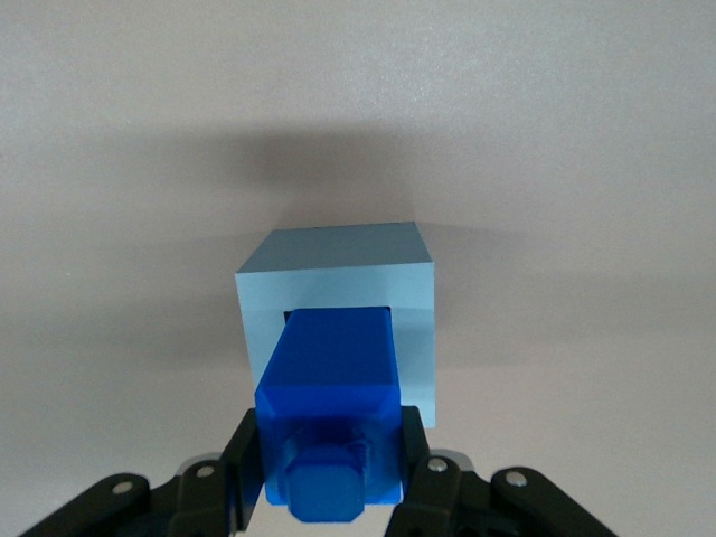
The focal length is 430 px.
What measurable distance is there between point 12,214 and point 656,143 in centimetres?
39.4

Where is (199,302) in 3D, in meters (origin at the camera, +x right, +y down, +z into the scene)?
(-0.109, 0.022, 0.286)

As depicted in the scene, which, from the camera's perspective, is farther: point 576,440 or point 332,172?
point 576,440

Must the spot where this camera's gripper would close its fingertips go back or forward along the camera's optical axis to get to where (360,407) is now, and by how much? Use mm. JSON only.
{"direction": "back", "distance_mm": 18}

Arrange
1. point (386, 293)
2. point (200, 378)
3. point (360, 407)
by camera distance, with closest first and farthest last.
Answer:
point (360, 407), point (386, 293), point (200, 378)

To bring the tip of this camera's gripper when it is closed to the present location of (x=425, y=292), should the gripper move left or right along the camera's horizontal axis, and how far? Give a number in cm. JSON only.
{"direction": "right", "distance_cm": 3.8}

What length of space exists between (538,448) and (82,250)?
1.145ft

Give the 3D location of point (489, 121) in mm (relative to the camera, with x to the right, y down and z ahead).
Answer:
(73, -85, 248)

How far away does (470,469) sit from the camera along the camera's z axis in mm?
114

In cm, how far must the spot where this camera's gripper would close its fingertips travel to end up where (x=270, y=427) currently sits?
2.7

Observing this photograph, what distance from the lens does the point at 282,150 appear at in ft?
0.834

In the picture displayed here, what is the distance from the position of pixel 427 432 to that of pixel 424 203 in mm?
171

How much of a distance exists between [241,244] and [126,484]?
18.5cm

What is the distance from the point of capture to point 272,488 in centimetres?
14.0

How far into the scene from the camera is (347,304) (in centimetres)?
19.8

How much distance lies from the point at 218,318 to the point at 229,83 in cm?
14.8

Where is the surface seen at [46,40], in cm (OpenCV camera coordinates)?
(-17.5, -12.6, 23.6)

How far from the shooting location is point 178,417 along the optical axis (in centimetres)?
31.7

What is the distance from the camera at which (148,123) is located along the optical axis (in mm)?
250

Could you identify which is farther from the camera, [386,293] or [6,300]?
[6,300]

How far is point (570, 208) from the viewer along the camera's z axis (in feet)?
0.865

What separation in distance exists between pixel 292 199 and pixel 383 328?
0.120 metres

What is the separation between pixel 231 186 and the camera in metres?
0.261

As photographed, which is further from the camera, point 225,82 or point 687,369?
point 687,369

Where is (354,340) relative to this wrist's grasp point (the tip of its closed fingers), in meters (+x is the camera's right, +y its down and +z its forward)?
(0.006, -0.025, 0.014)

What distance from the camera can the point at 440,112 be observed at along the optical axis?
246 millimetres

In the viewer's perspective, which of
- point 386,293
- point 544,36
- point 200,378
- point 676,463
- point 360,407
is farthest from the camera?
point 676,463
